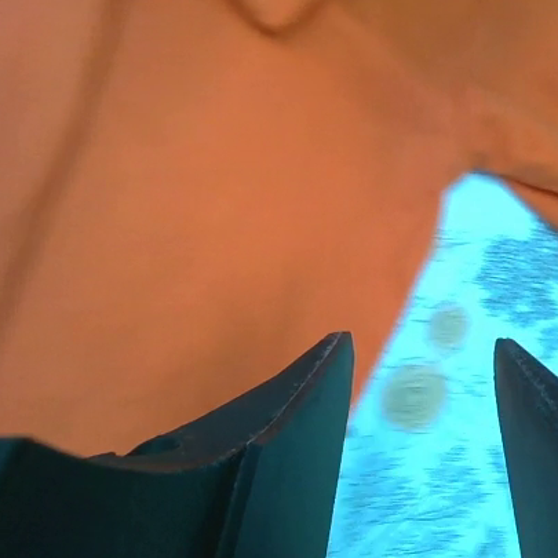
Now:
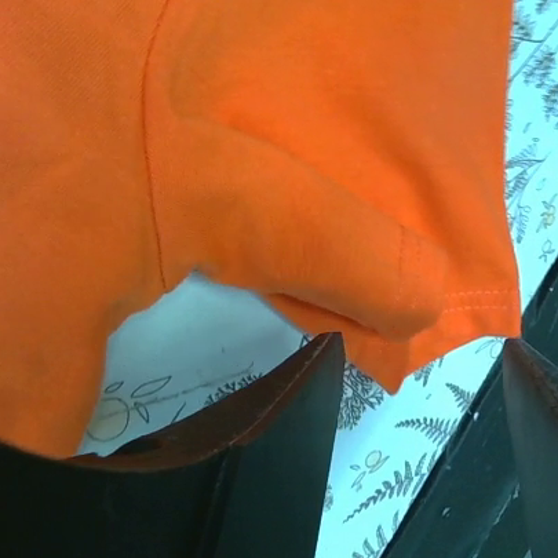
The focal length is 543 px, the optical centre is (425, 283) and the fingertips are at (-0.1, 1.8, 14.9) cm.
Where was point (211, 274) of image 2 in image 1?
[485, 171]
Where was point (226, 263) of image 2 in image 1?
[492, 165]
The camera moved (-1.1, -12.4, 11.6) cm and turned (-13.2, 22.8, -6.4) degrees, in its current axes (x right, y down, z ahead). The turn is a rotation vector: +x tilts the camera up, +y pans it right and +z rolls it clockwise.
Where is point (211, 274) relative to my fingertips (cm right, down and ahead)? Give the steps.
Match in image 1: (485, 171)
Lens distortion: small
Without the rotation = (485, 171) rotated by (13.2, -22.8, 6.4) degrees = (281, 19)
Parallax in y = 19 - 274 = -255 px
Pixels from centre = 19 - 283 = -264 px
Depth = (focal length × move down - pixels from centre × move ahead) / parallax = (543 × (-12.4) - (-264) × 11.6) / (-255) = (-6733.2 - (-3062.4)) / (-255) = -3670.8 / (-255) = 14.4 cm
Right of the camera = (x - centre x) × depth / focal length = (211 - 425) × 14.4 / 543 = -5.7 cm
Down from the camera = (y - centre y) × depth / focal length = (274 - 283) × 14.4 / 543 = -0.2 cm
From the fingertips = (right, down, depth) - fingertips = (-5.7, -0.2, 14.4) - (-0.1, 1.8, 14.9) = (-5.6, -2.0, -0.5) cm
Between the fingers? no
